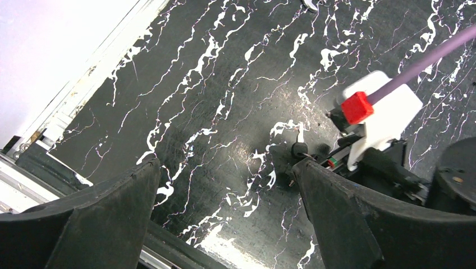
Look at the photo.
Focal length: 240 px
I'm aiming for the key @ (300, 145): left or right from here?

Right.

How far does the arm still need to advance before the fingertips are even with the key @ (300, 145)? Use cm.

13.9 centimetres.

